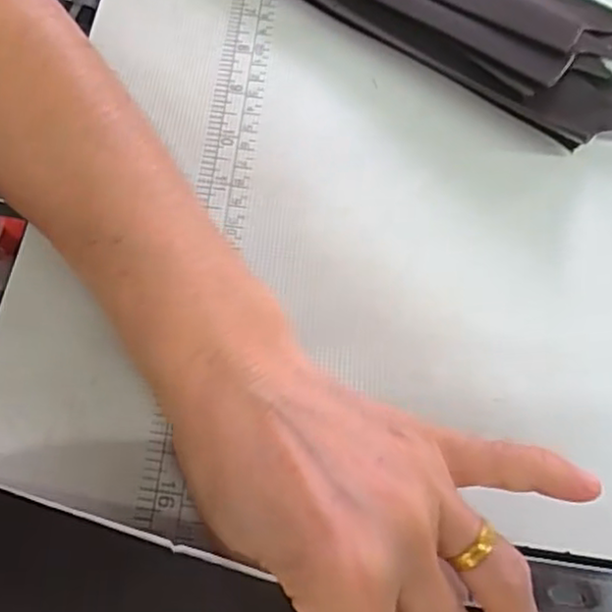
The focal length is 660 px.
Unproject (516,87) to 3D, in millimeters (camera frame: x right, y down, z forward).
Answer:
(91, -98, 299)

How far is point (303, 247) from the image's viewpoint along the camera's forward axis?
276 mm

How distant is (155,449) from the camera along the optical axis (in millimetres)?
234

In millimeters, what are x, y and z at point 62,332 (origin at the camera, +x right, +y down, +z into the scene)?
(-94, 10, 247)

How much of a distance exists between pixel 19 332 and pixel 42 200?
5.3 cm

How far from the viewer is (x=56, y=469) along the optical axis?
0.225 meters

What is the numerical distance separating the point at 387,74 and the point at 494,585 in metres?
0.214

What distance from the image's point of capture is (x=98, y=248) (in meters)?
0.220

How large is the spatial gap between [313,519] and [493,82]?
212 mm

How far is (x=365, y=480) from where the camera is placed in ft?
0.625

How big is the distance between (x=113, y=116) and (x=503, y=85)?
17.4cm

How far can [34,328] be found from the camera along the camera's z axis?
246 mm

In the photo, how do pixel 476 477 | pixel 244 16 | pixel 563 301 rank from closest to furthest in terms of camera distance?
pixel 476 477
pixel 563 301
pixel 244 16

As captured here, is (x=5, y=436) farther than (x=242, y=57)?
No

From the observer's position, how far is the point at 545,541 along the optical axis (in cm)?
24.2

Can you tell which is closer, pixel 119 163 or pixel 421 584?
pixel 421 584

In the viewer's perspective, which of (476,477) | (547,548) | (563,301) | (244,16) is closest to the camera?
(476,477)

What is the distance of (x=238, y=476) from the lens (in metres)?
0.194

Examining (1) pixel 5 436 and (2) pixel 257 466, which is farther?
(1) pixel 5 436

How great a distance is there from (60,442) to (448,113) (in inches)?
8.35

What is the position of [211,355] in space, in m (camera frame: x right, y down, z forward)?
(-0.030, 0.015, 0.206)

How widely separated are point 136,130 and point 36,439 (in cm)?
11.7

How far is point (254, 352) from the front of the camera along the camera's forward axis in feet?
0.687
